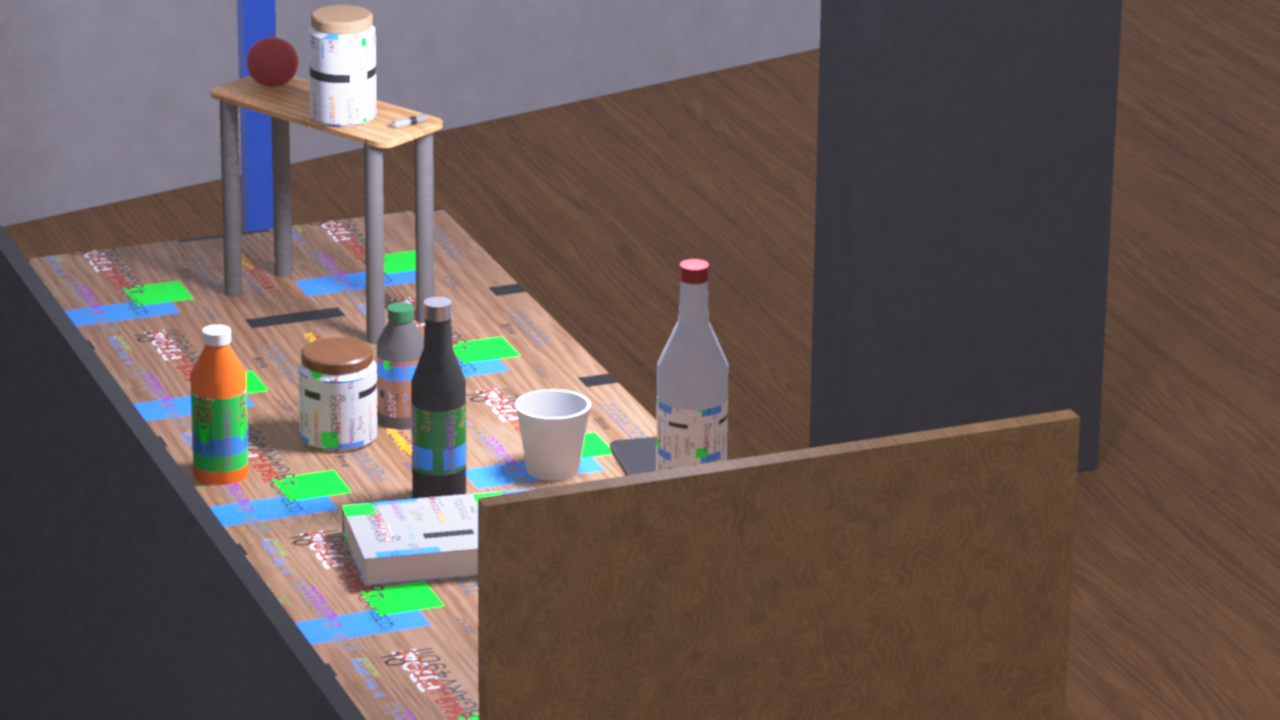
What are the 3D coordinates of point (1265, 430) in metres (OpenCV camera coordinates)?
(1.038, 0.117, 7.350)

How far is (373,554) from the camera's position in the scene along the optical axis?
4.649 metres

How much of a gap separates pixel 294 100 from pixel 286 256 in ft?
0.809

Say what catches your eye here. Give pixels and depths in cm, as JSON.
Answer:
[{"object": "cup", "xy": [552, 432], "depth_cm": 487.9}]

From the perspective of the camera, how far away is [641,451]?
496.8cm

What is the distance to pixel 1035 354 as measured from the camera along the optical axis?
706.4 cm

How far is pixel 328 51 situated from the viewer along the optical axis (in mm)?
5180

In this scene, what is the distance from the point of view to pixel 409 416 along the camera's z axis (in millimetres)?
5035

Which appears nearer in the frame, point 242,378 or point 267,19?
point 242,378

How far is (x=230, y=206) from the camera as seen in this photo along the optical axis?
537.5 centimetres

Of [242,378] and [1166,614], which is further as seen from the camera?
[1166,614]

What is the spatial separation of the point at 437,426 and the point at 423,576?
20.7 cm

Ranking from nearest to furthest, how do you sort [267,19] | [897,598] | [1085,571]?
1. [897,598]
2. [267,19]
3. [1085,571]

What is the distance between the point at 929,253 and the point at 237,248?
1794mm

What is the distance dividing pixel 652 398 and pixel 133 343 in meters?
2.267

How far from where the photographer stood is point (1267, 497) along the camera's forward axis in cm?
709.6

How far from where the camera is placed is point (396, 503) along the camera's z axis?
477.1 cm

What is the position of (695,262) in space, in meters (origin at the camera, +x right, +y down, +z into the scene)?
(0.059, -0.103, 4.699)
